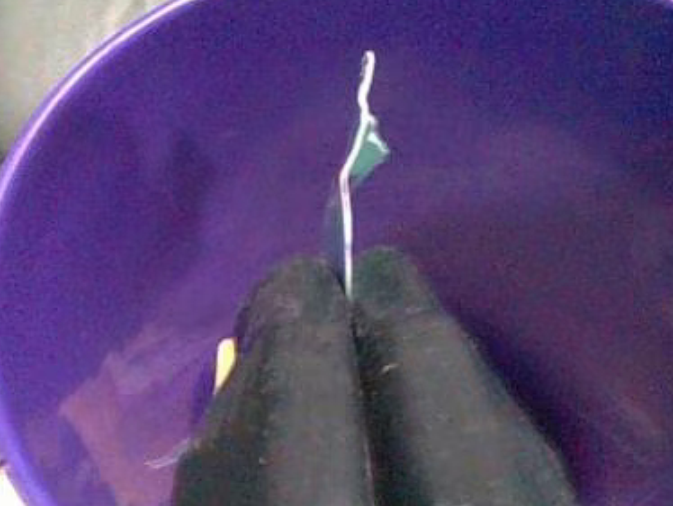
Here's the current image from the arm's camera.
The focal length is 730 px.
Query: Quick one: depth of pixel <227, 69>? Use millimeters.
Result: 303 millimeters
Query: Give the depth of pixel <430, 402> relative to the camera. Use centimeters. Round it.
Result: 6 centimeters
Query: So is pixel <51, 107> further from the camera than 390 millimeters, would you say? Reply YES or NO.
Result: NO
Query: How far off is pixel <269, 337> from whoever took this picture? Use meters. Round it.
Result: 0.07 meters
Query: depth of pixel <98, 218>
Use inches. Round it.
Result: 11 inches
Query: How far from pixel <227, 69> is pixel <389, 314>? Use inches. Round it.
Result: 10 inches
